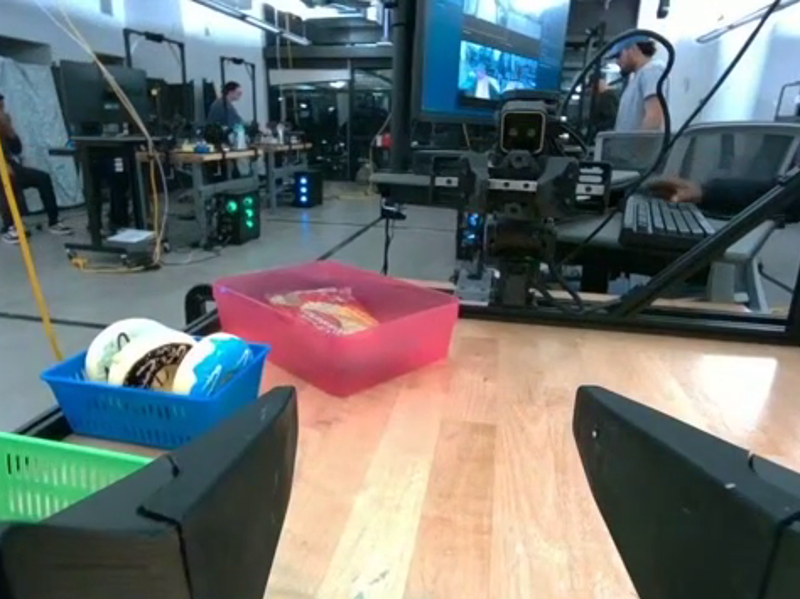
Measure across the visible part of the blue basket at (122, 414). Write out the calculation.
Physical size ~ 15.1 cm
Edges: (59, 405), (256, 393)
Size in the image = sqrt((256 - 59)**2 + (405 - 393)**2) = 197 px
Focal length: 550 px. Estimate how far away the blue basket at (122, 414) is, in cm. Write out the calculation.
Depth = focal length * physical size / size in the image = 550 * 15.1 / 197 = 42.2 cm
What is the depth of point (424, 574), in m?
0.314
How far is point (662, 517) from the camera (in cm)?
7.8
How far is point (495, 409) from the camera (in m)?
0.509
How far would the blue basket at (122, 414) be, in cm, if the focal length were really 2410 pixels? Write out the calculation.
Depth = focal length * physical size / size in the image = 2410 * 15.1 / 197 = 184.7 cm
